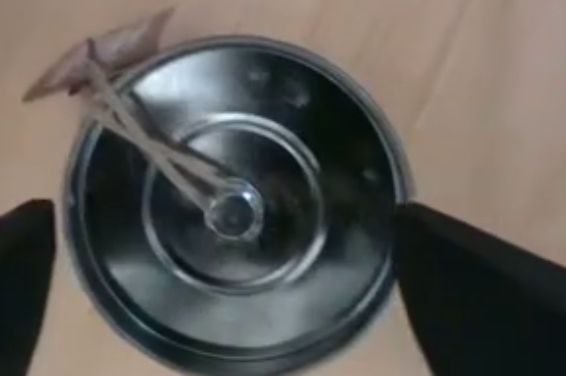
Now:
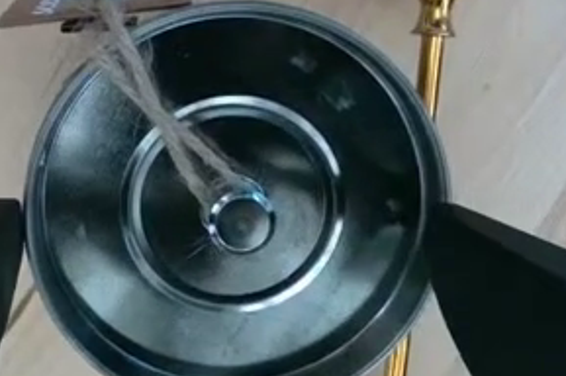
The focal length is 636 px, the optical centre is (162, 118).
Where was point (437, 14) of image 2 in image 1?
out of view
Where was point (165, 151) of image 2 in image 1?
moved
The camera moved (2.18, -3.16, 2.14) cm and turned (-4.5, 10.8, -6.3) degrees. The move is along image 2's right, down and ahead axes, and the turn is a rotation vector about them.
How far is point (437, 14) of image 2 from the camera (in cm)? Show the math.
In image 1: out of view, so can't triangulate
Depth by eye ~ 18.0 cm
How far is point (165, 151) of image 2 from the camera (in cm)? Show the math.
In image 1: it moved, so can't triangulate
Depth by eye ~ 11.6 cm
